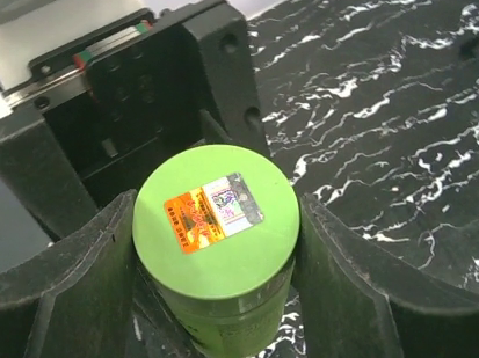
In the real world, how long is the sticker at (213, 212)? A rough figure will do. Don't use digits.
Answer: twenty-four millimetres
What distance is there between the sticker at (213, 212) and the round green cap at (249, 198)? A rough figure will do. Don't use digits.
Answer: eleven millimetres
